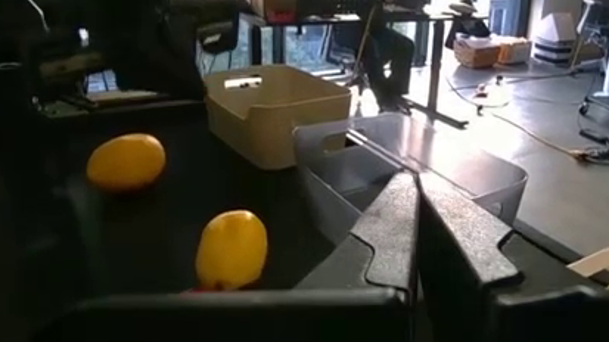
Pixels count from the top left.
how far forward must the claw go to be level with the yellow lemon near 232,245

20 centimetres.

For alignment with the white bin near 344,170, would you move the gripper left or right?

Left.

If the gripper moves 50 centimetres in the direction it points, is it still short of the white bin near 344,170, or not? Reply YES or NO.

NO.

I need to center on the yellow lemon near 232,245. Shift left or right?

Left.

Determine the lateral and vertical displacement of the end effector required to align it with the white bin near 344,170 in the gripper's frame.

Left by 5 centimetres, then down by 18 centimetres.

